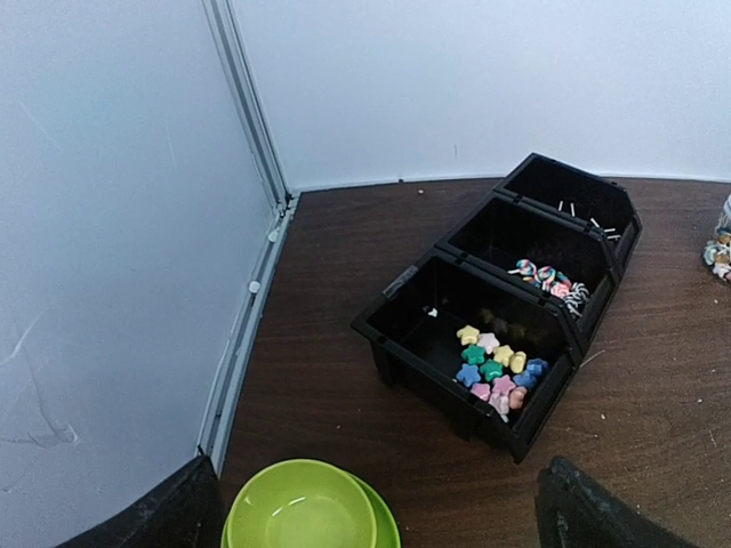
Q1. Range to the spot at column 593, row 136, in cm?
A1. 54.1 cm.

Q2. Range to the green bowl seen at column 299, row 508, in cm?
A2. 28.2 cm.

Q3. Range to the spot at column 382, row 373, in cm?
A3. 35.7 cm.

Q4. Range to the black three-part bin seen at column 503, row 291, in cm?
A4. 33.2 cm.

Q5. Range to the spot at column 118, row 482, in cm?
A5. 25.4 cm.

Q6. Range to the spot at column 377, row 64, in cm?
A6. 49.9 cm.

